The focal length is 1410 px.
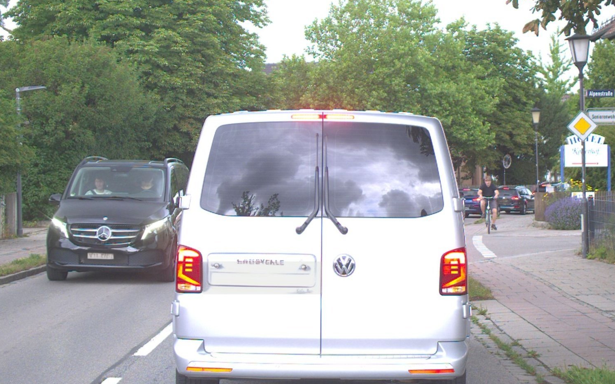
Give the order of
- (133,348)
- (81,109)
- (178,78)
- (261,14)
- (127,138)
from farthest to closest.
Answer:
(261,14), (178,78), (127,138), (81,109), (133,348)

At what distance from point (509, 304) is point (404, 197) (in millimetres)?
9894

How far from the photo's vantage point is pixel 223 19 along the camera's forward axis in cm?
5581

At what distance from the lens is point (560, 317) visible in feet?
51.8

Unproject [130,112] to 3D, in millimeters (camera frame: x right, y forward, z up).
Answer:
(-5828, 46561, 2618)

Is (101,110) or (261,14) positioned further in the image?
(261,14)

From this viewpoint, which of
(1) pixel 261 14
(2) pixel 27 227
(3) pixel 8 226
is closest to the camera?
(3) pixel 8 226

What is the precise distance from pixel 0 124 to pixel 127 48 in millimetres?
15992

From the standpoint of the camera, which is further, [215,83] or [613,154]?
[215,83]

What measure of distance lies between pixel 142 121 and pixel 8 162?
19864mm

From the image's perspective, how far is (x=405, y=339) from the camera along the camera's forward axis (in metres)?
8.29

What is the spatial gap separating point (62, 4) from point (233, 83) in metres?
7.35

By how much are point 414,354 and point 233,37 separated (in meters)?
49.3

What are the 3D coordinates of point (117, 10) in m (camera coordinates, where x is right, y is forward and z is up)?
(-7.47, 55.67, 7.10)

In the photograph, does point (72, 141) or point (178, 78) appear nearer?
point (72, 141)

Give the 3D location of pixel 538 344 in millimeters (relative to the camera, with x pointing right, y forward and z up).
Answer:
(2200, 13390, -1443)

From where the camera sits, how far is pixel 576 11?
1067cm

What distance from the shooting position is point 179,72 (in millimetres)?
54567

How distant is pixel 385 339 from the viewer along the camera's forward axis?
828cm

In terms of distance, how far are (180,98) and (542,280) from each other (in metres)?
34.5

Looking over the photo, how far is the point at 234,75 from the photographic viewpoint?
56523 millimetres

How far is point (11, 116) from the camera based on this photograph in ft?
103

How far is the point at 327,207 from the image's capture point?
27.0 feet
